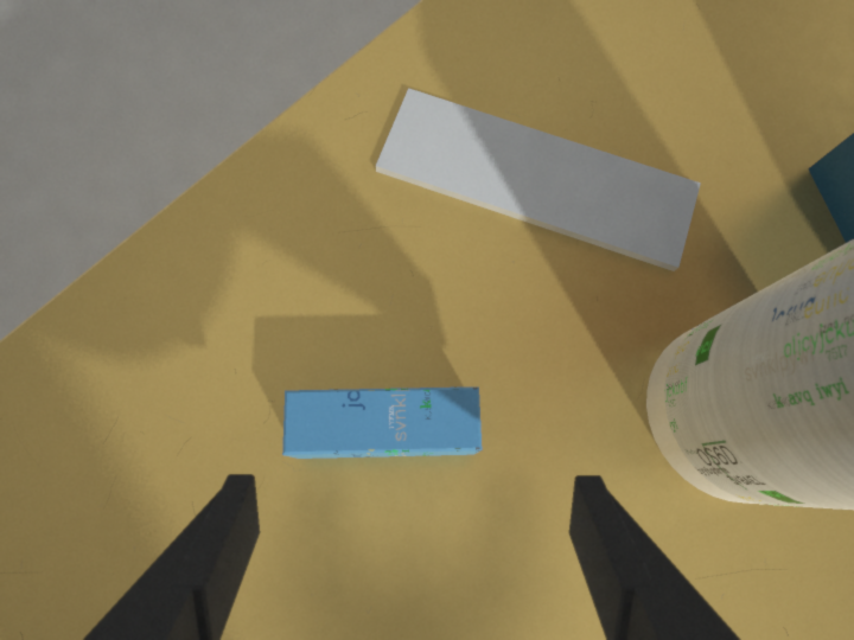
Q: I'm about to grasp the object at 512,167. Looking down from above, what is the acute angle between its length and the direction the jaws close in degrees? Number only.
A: 19
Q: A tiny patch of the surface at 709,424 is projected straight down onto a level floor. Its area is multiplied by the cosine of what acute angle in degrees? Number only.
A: 90
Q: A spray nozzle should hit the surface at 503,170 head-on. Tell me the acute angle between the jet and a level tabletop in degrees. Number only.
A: 90
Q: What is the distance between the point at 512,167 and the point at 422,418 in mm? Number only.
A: 99
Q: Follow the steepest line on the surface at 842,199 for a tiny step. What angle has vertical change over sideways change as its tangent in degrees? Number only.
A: 90
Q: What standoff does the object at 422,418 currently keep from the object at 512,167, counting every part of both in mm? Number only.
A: 66
